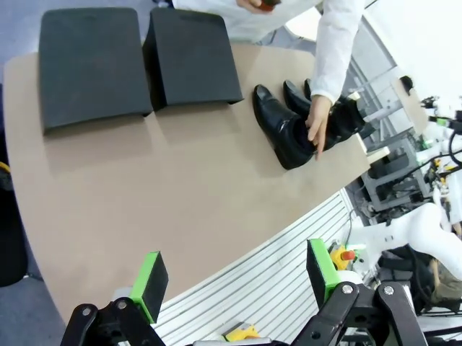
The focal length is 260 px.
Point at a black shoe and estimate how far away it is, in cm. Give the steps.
Position in the image: (278, 122)
Opposite edges: (265, 133), (297, 115)
Size in the image = √((297 - 265)² + (133 - 115)²) = 37 px
Actual size ≈ 10.4 cm
Distance = focal length × actual size / size in the image = 260 × 10.4 / 37 = 73.1 cm
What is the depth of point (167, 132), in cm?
56.0
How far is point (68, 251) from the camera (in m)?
0.377
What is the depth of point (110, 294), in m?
0.394
